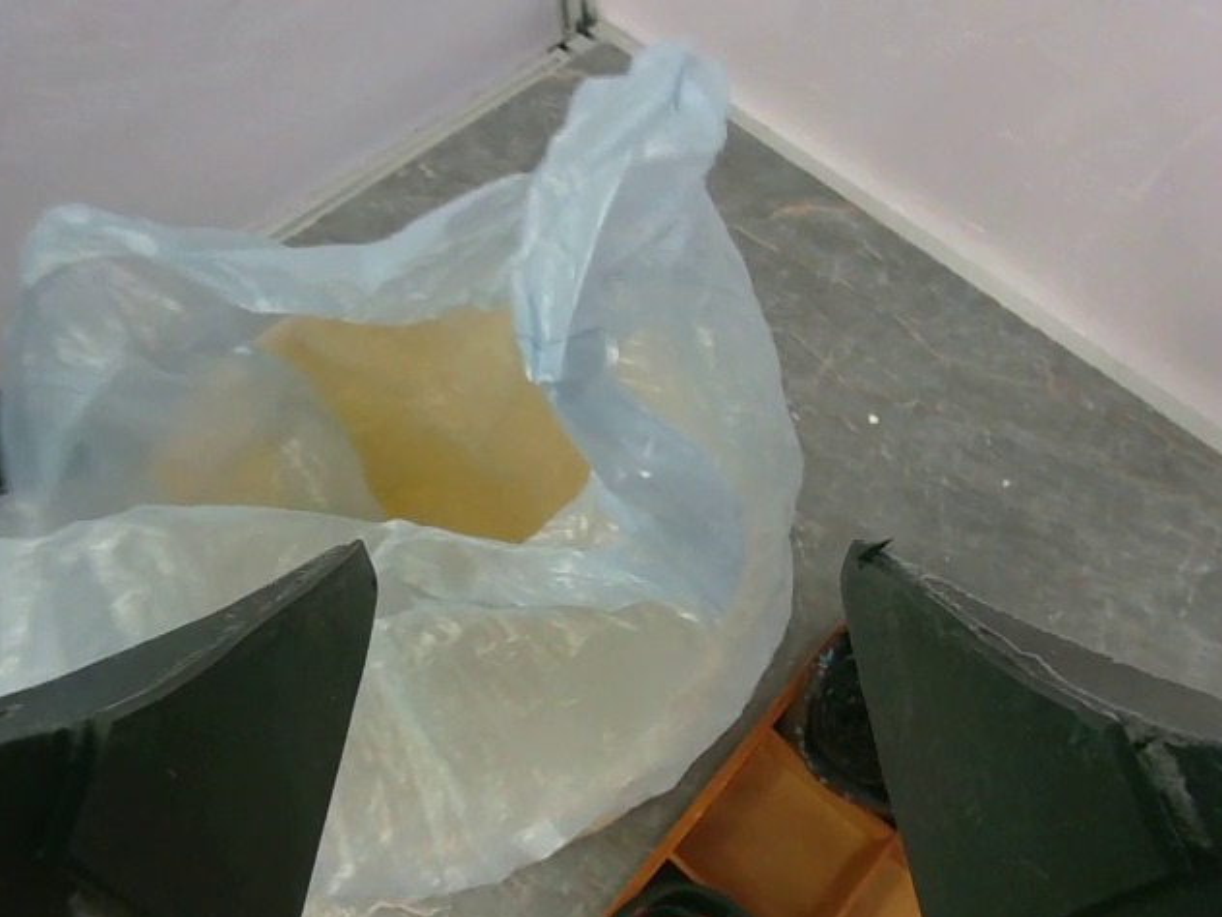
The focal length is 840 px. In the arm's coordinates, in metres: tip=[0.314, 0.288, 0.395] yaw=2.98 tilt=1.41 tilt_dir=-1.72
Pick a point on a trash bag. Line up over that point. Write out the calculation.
Trash bag: pixel (273, 424)
Where the gripper would land: (627, 697)
Error right in the picture ≈ -0.137 m
Error up in the picture ≈ 0.114 m
Picture right, in the arm's axes = (cos(yaw), sin(yaw)) = (cos(2.98), sin(2.98)) = (-0.987, 0.161)
Picture up, in the arm's axes = (-sin(yaw), cos(yaw)) = (-0.161, -0.987)
Move = error right × picture right + error up × picture up = -0.137 × (-0.987, 0.161) + 0.114 × (-0.161, -0.987) = (0.117, -0.135) m
Goal = tip + move = (0.314, 0.288) + (0.117, -0.135) = (0.431, 0.153) m
Length of the move = √(0.117² + (-0.135)²) = 0.179 m
Lined up before the move (within 0.02 m)? 0.179 ≥ 0.02, so no
